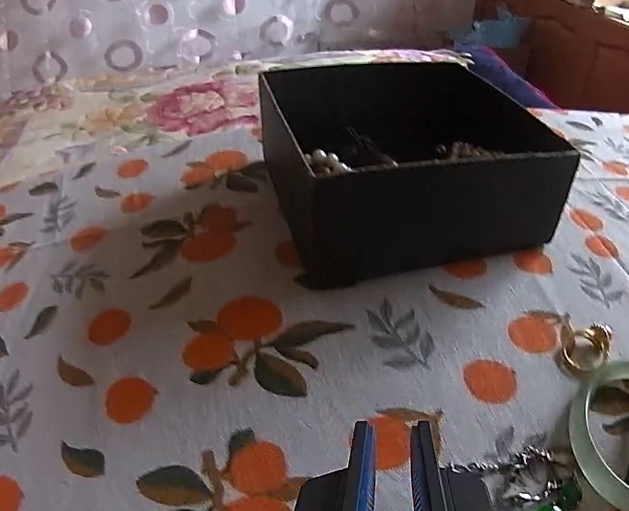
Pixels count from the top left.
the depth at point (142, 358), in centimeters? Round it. 18
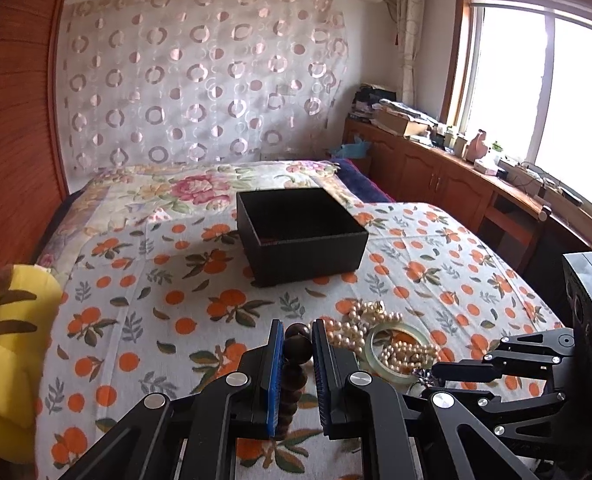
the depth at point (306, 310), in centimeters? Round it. 26
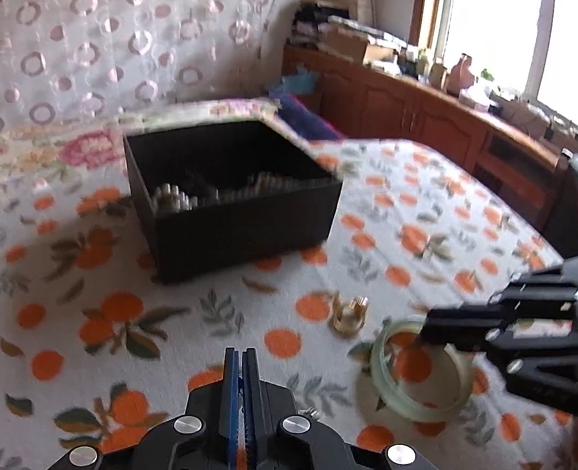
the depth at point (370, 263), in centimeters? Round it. 25
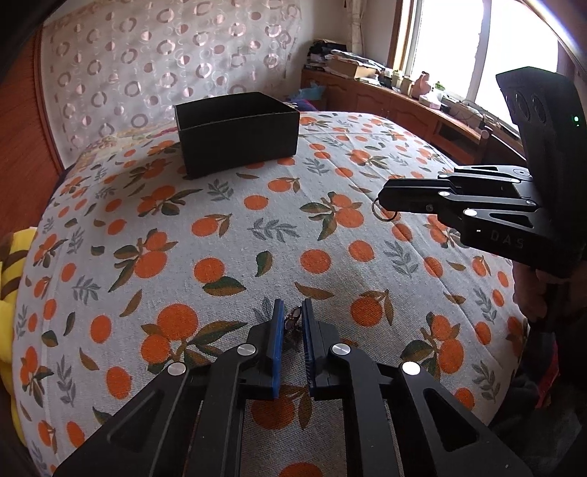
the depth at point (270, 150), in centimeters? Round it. 23
